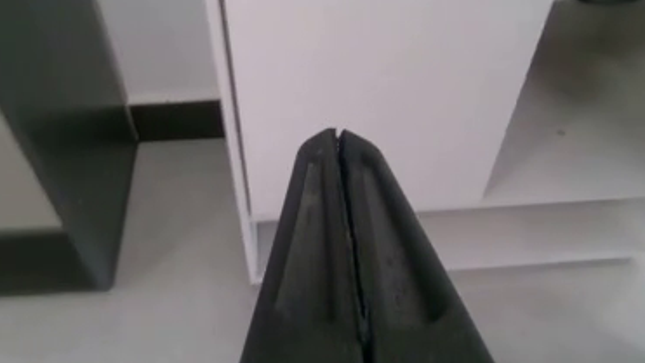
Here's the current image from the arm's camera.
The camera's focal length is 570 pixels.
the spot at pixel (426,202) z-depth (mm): 431
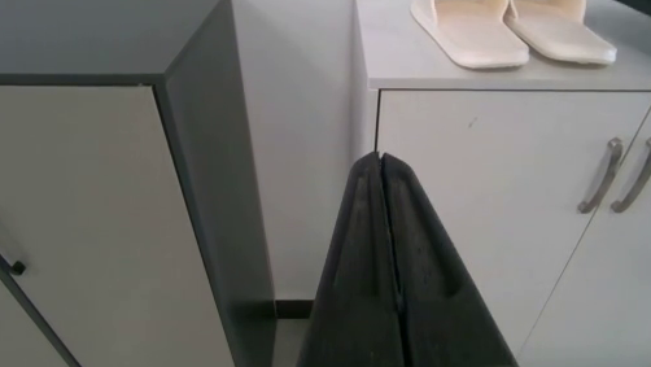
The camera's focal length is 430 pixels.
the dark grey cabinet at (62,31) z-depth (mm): 308
